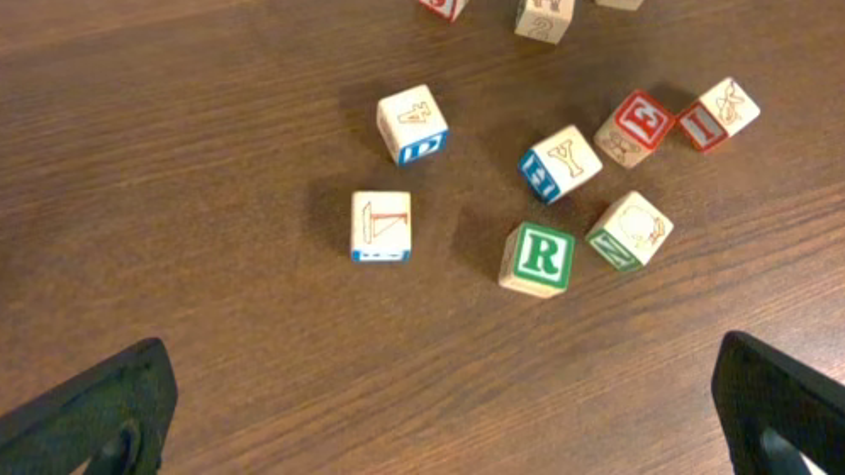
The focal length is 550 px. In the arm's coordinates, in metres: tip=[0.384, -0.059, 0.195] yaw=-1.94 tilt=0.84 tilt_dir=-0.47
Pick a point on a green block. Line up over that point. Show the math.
Green block: at (618, 255)
Spot straight below the gripper: (398, 382)
Offset right in the picture ≈ 0.120 m
Offset up in the picture ≈ 0.068 m
Picture right, in the arm's axes = (cos(yaw), sin(yaw)) = (cos(-1.94), sin(-1.94)) = (-0.361, -0.933)
Picture up, in the arm's axes = (-sin(yaw), cos(yaw)) = (0.933, -0.361)
Move = offset right × picture right + offset up × picture up = 0.120 × (-0.361, -0.933) + 0.068 × (0.933, -0.361) = (0.020, -0.137) m
Goal = tip + move = (0.384, -0.059) + (0.020, -0.137) = (0.404, -0.196) m
Length of the move = √(0.020² + (-0.137)²) = 0.138 m
Lined up before the move (within 0.02 m)? 0.138 ≥ 0.02, so no
